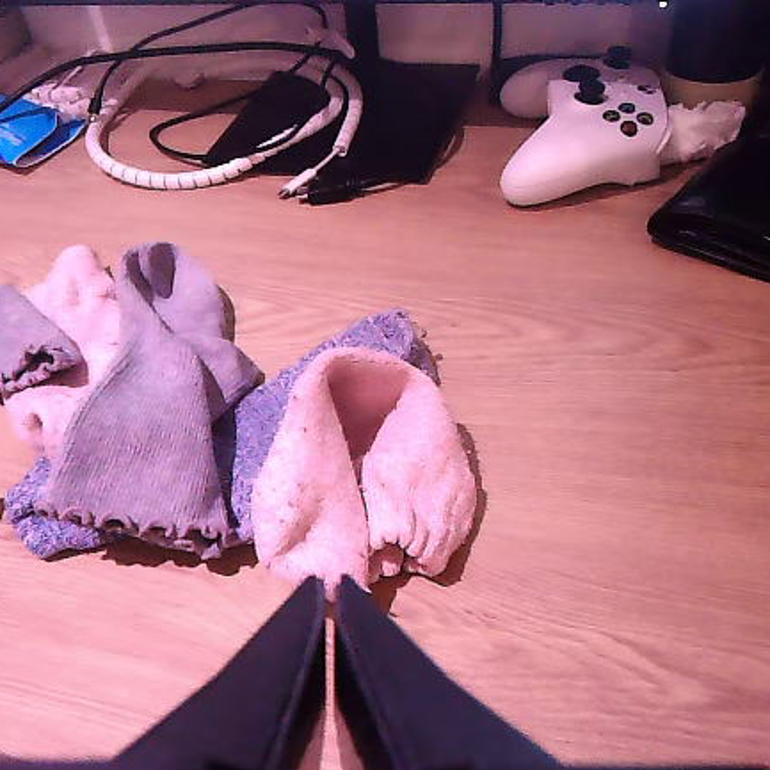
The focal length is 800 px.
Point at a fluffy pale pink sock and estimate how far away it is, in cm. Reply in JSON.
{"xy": [77, 292], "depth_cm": 51.4}
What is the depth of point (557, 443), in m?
0.39
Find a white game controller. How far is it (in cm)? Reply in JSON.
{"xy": [607, 132], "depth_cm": 50.5}
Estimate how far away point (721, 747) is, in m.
0.28
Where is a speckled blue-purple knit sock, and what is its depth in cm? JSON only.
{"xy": [246, 427], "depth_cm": 41.7}
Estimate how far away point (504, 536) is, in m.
0.36
